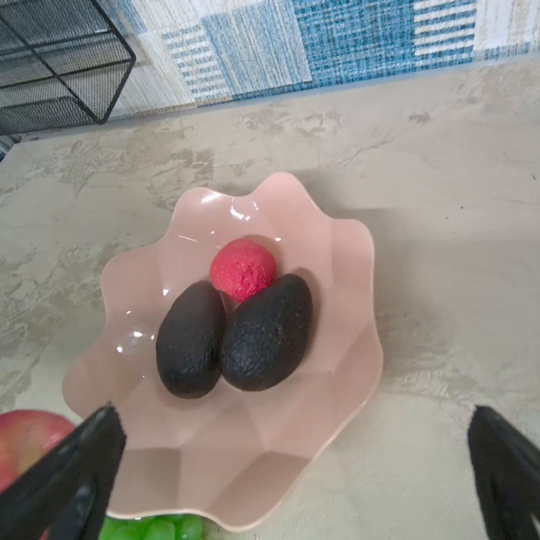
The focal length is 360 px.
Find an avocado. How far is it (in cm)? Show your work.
Pixel: (263, 346)
Endpoints: (231, 317), (307, 347)
Apparent size = √((307 - 231)² + (347 - 317)²) = 82 px
Real size ≈ 6.0 cm
Distance = focal length · real size / apparent size = 360 · 6.0 / 82 = 26.3 cm
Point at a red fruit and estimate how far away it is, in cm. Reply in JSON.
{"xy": [10, 440], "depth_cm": 15.2}
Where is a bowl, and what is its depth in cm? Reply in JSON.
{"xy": [221, 452], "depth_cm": 25.0}
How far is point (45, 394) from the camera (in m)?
0.355
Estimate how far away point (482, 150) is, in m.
0.353
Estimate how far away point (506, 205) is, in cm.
31.5
